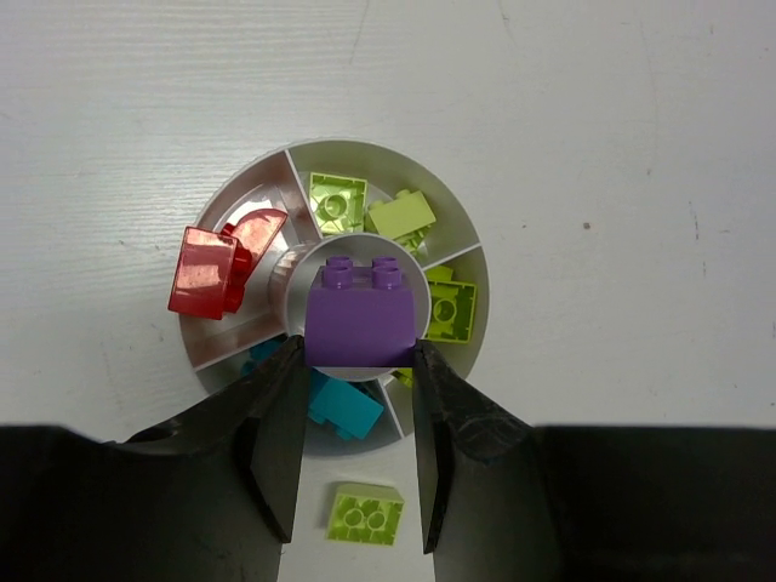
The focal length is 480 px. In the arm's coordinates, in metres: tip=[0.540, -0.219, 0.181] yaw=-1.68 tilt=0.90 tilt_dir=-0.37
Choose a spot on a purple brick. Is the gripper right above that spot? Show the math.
Purple brick: at (359, 324)
Going straight down, the gripper lands at: (361, 349)
Gap right in the picture ~ -0.002 m
Gap up in the picture ~ 0.008 m
Picture right, in the arm's axes = (cos(yaw), sin(yaw)) = (cos(-1.68), sin(-1.68)) = (-0.109, -0.994)
Picture up, in the arm's axes = (-sin(yaw), cos(yaw)) = (0.994, -0.109)
Move = gap right * picture right + gap up * picture up = -0.002 * (-0.109, -0.994) + 0.008 * (0.994, -0.109) = (0.008, 0.001) m
Target = tip + move = (0.540, -0.219) + (0.008, 0.001) = (0.548, -0.218) m
Distance to move = sqrt(0.008**2 + 0.001**2) = 0.008 m
Lined up (within 0.02 m)? 0.008 < 0.02, so yes
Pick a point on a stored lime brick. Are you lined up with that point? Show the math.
Stored lime brick: at (365, 515)
Going straight down, the gripper lands at: (361, 349)
Gap right in the picture ~ 0.045 m
Gap up in the picture ~ -0.131 m
Picture right, in the arm's axes = (cos(yaw), sin(yaw)) = (cos(-1.68), sin(-1.68)) = (-0.109, -0.994)
Picture up, in the arm's axes = (-sin(yaw), cos(yaw)) = (0.994, -0.109)
Move = gap right * picture right + gap up * picture up = 0.045 * (-0.109, -0.994) + (-0.131) * (0.994, -0.109) = (-0.135, -0.030) m
Target = tip + move = (0.540, -0.219) + (-0.135, -0.030) = (0.405, -0.249) m
Distance to move = sqrt((-0.135)**2 + (-0.030)**2) = 0.138 m
Lined up (within 0.02 m)? 0.138 >= 0.02, so no
